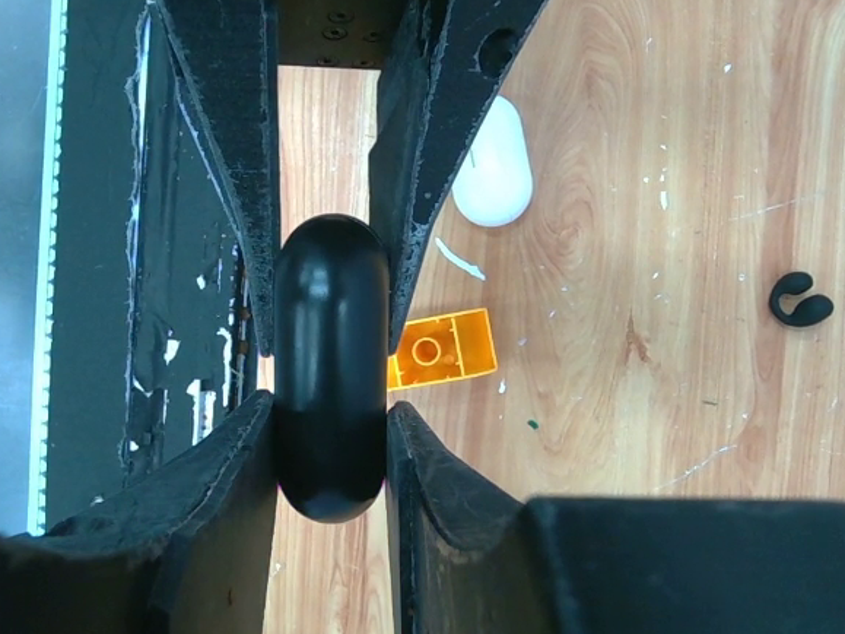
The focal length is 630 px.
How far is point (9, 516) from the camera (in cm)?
39.3
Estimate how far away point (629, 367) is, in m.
0.321
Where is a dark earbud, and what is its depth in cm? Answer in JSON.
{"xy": [801, 300], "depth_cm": 30.3}
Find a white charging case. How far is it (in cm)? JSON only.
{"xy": [492, 162], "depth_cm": 30.7}
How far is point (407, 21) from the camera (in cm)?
13.1
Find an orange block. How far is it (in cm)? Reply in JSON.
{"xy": [442, 349], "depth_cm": 30.1}
